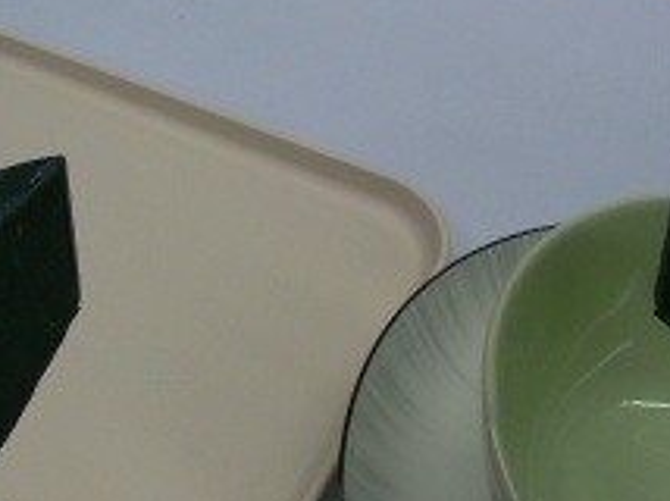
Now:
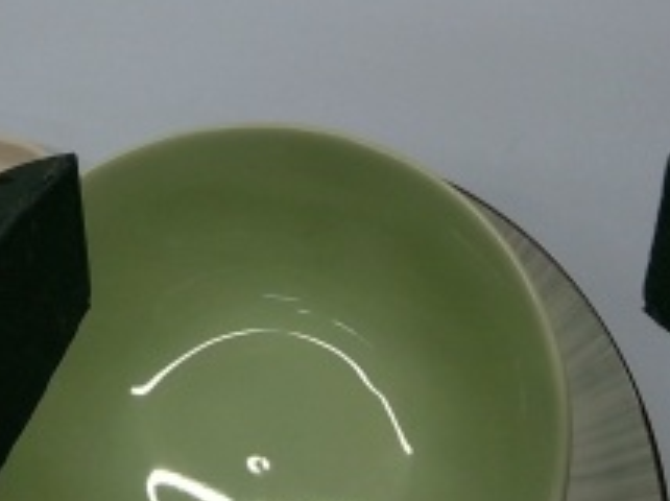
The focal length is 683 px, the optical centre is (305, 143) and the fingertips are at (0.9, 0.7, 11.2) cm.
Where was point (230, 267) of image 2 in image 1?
[654, 334]
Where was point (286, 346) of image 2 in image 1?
out of view
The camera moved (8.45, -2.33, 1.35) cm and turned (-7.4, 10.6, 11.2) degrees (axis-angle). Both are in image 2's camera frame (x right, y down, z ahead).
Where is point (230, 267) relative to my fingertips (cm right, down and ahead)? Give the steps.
In image 1: (654, 334)
Lens distortion: small
Without the rotation = (654, 334) rotated by (7.4, -10.6, -11.2) degrees = (521, 179)
Shift in x = 521 - 230 = 291 px
Pixels from centre = 521 - 305 = 216 px
Depth = (focal length · move right - pixels from centre · move ahead) / shift = (683 · 8.45 - 216 · 1.35) / 291 = (5771.35 - 291.6) / 291 = 5479.75 / 291 = 18.8 cm
Right of the camera = (x - centre x) · depth / focal length = (230 - 305) · 18.8 / 683 = -2.1 cm
Down from the camera = (y - centre y) · depth / focal length = (267 - 143) · 18.8 / 683 = 3.4 cm
From the fingertips = (right, down, depth) - fingertips = (-2.1, 3.4, 18.8) - (0.9, 0.7, 11.2) = (-3.0, 2.7, 7.6) cm
Between the fingers? no
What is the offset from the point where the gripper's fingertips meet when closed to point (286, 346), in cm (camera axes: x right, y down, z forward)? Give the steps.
In image 1: out of view, so can't triangulate
Depth by eye ≈ 18.7 cm
Right of the camera = (x - centre x) · depth / focal length = (286 - 305) · 18.7 / 683 = -0.5 cm
Down from the camera = (y - centre y) · depth / focal length = (346 - 143) · 18.7 / 683 = 5.6 cm
From the fingertips = (right, down, depth) - fingertips = (-0.5, 5.6, 18.7) - (0.9, 0.7, 11.2) = (-1.4, 4.9, 7.5) cm
Between the fingers? no
